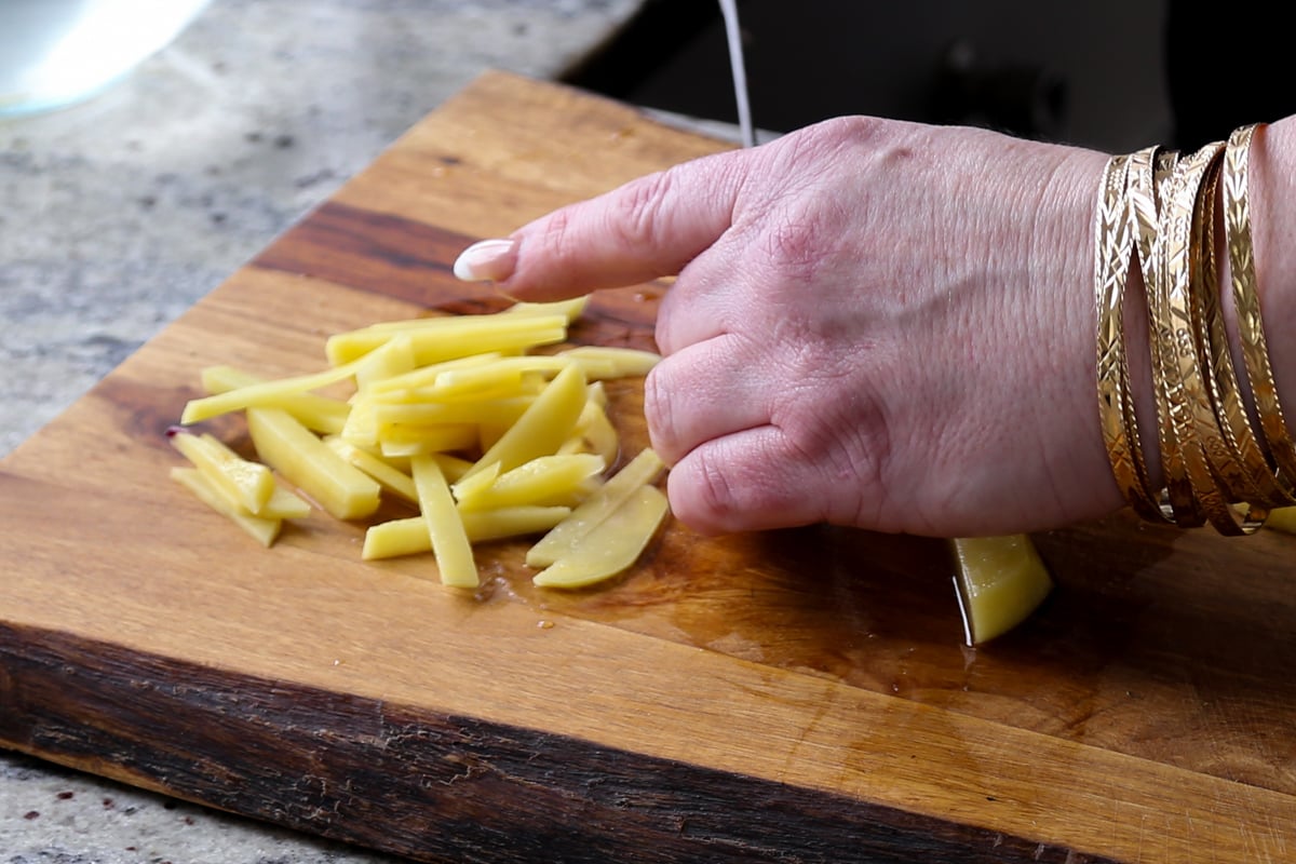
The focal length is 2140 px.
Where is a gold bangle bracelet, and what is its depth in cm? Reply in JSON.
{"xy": [1186, 345], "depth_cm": 39.4}
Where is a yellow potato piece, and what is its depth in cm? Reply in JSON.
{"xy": [453, 336], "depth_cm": 50.1}
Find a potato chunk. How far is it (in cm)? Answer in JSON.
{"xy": [609, 543], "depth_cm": 46.0}
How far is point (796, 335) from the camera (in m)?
0.436
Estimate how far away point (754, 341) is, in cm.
44.3
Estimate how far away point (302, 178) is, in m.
0.653
